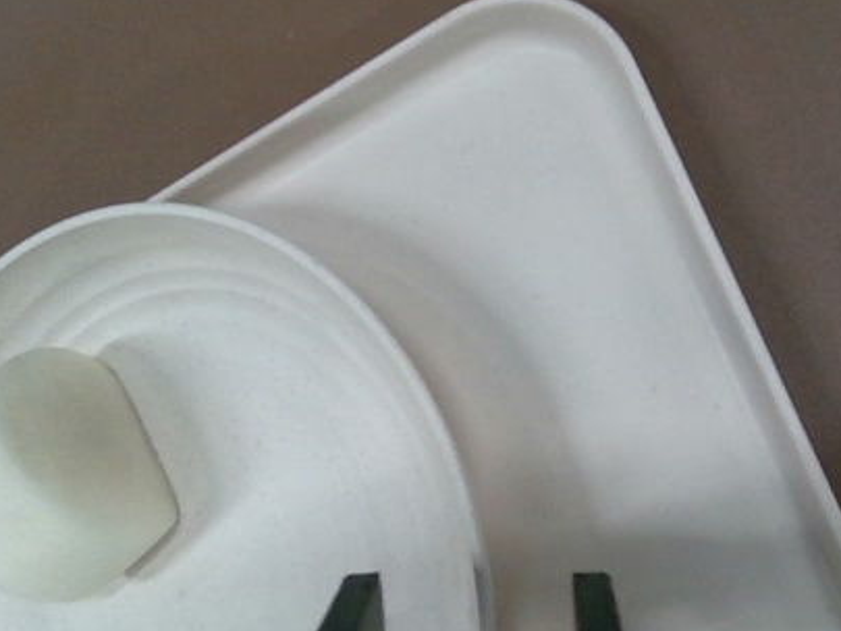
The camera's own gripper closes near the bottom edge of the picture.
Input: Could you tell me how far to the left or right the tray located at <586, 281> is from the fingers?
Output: Right: 1.0 in.
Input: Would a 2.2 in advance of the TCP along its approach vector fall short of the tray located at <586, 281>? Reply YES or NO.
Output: NO.
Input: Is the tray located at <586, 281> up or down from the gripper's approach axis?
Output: Up.
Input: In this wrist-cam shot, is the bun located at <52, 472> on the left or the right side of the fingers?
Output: Left.
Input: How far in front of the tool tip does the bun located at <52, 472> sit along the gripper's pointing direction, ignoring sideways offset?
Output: 1.3 in.
